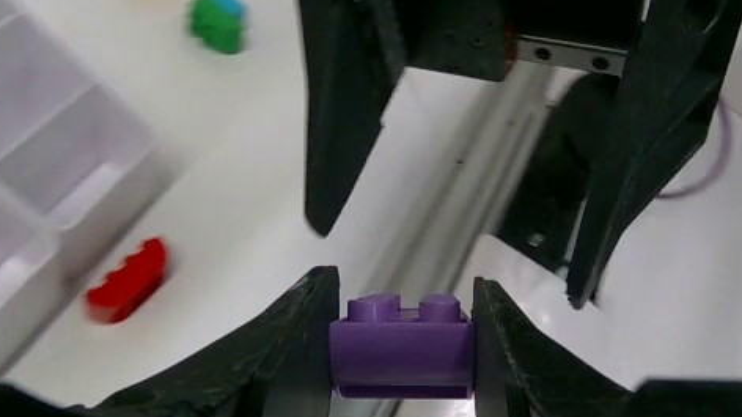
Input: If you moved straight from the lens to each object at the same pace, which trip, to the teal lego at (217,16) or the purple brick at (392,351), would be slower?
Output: the teal lego
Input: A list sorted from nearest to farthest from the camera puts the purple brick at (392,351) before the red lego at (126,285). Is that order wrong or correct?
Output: correct
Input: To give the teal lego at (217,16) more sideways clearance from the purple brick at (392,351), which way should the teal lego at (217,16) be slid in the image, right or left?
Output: left
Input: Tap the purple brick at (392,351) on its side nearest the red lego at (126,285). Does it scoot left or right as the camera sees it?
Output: right
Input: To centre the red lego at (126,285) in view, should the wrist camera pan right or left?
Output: left
